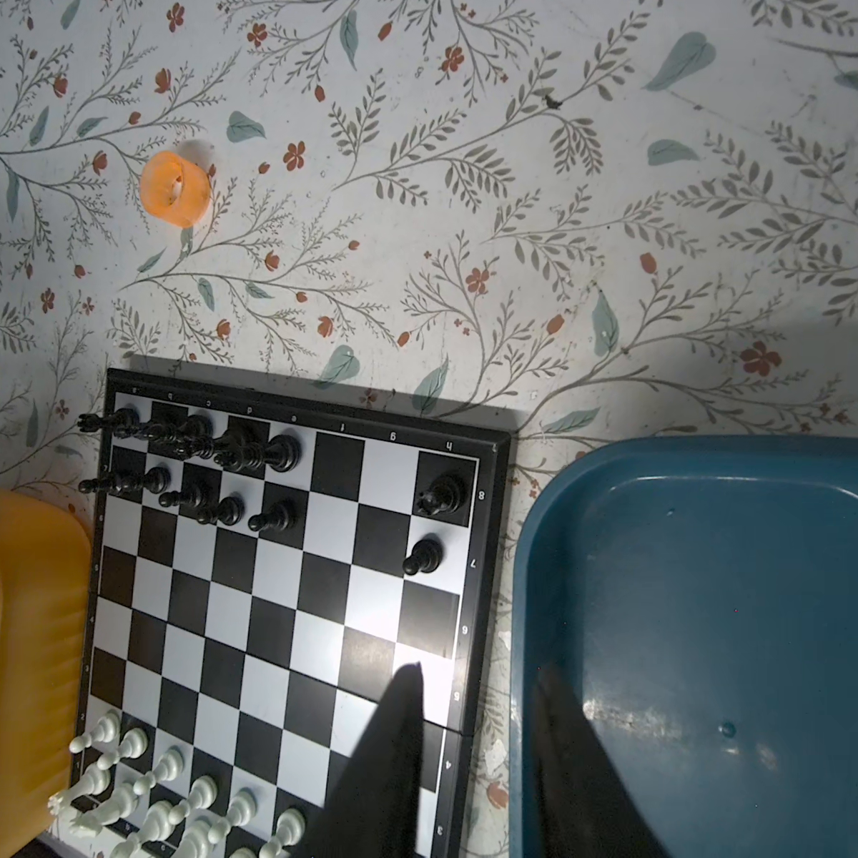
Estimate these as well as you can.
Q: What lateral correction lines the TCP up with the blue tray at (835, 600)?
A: 0.15 metres to the right.
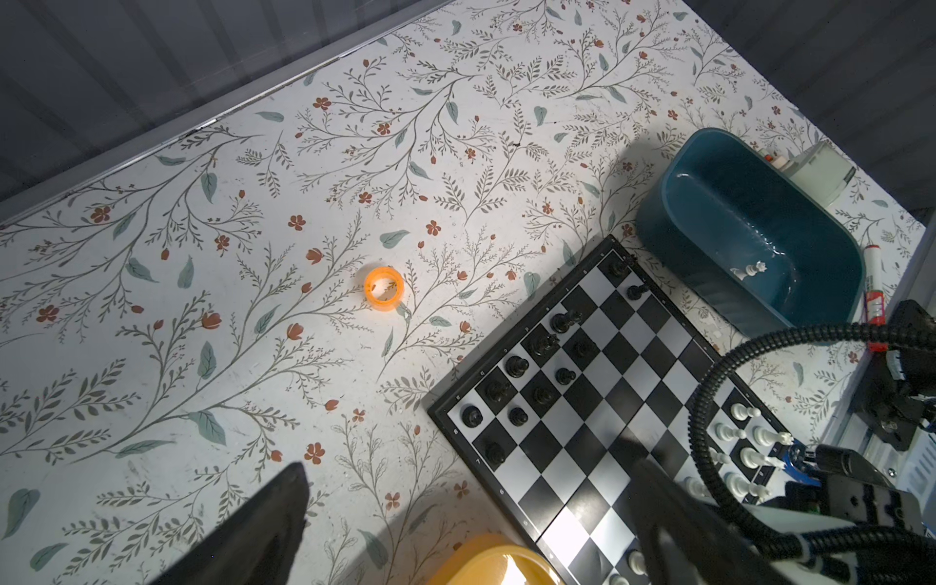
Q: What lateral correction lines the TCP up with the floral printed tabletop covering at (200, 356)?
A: 0.24 metres to the left.
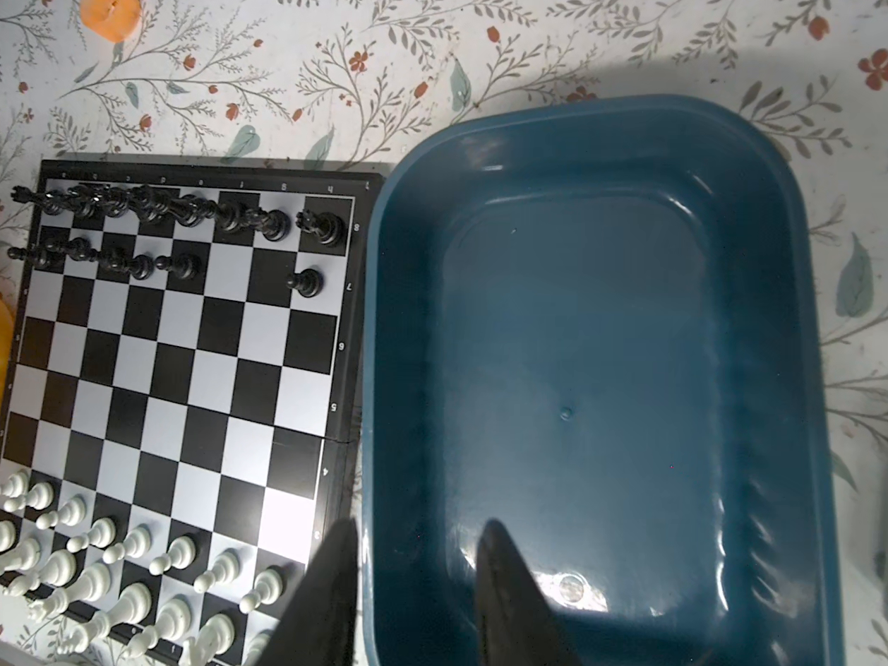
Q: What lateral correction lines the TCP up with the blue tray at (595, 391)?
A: 0.09 metres to the right.
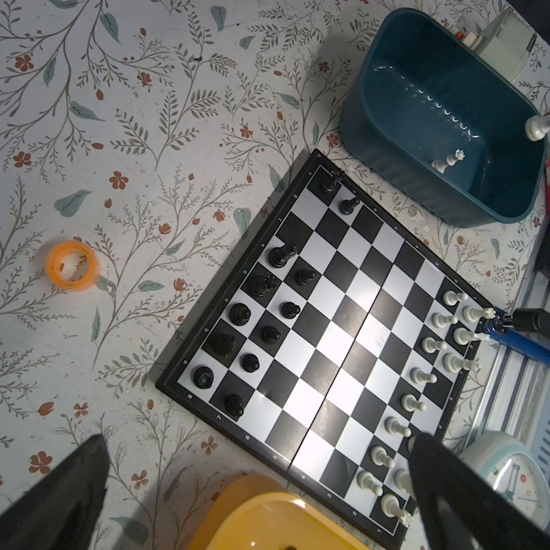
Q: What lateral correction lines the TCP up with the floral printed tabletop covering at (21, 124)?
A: 0.21 metres to the left.
